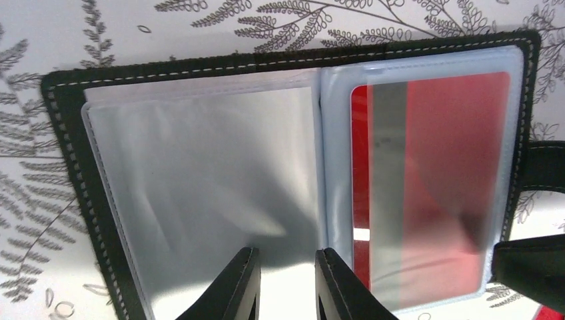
From the wrist cam's point of view, where is the stitched black card holder at pixel (65, 85) relative to the gripper's aim, horizontally and vertically?
a: left: 63 mm, down: 57 mm b: right: 63 mm, down: 57 mm c: right: 63 mm, up: 57 mm d: left: 63 mm, up: 57 mm

d: left: 63 mm, up: 57 mm

does the gripper need to shift right to line up with the red credit card at pixel (428, 123)
a: No b: Yes

b: Yes

Measured only along the gripper's pointing direction, how far away from the fingertips is the red credit card at pixel (428, 123), in mm?

19 mm

